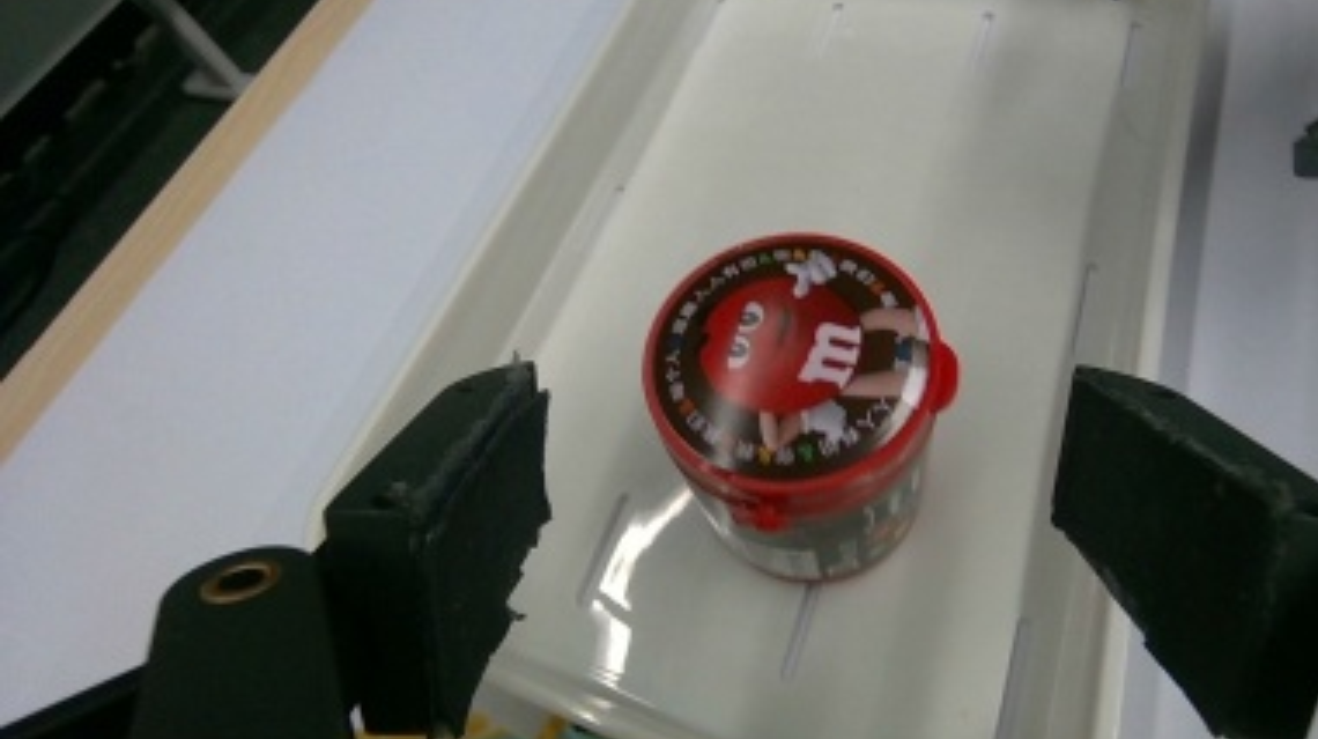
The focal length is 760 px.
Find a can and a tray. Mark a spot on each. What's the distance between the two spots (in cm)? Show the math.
Can: at (799, 359), depth: about 15.9 cm
Tray: at (920, 102), depth: about 29.2 cm
Gap in the image plane: about 11.7 cm
Depth gap = 29.2 - 15.9 = 13.3 cm
Total distance = sqrt(gap in the image plane^2 + depth gap^2) = sqrt(11.7^2 + 13.3^2) = 17.7 cm
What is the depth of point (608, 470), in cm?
24.3
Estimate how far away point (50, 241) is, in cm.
157.3
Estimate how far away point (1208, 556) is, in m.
0.07
